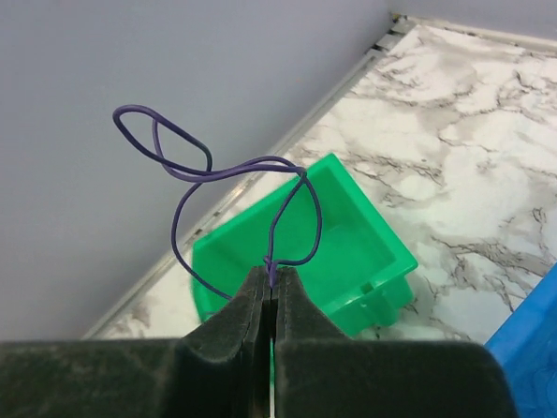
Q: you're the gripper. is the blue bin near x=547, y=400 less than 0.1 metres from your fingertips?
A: No.
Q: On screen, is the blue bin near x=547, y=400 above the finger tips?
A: No.
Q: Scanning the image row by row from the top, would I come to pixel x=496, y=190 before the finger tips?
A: Yes.
